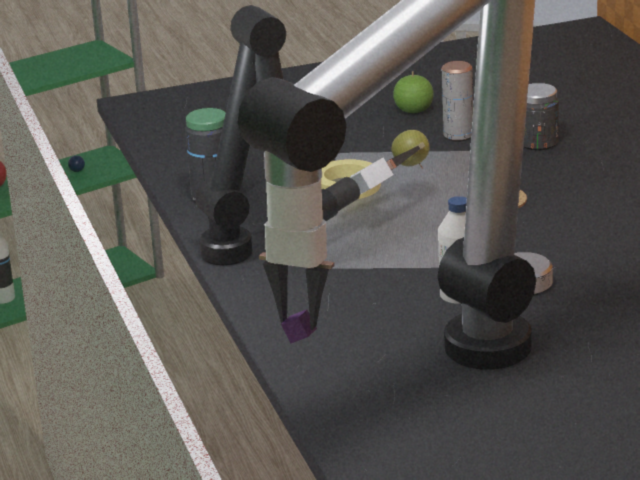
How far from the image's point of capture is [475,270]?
266.4 centimetres

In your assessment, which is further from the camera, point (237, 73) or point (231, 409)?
point (231, 409)

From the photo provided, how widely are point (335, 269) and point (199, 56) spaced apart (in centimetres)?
316.1

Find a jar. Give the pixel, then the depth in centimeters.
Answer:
(541, 117), 334.3 centimeters

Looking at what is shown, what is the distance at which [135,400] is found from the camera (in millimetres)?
2653

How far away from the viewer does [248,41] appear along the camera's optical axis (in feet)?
9.569

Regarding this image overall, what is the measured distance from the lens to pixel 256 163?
3393mm

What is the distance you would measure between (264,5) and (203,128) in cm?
336.0

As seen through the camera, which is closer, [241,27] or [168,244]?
[241,27]

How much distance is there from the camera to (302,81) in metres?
2.413

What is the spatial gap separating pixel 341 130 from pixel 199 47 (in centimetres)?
380.5

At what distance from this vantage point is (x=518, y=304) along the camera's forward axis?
2.688 meters

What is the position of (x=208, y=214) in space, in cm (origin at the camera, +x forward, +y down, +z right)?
(301.8, -4.0, -17.3)

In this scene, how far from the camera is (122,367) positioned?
2.715 metres

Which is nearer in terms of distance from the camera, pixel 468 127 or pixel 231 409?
pixel 468 127

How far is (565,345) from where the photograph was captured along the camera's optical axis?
9.033 ft

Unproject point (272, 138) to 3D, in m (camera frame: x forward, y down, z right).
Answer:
(2.373, -0.124, -0.058)

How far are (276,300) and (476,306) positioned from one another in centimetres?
31.8
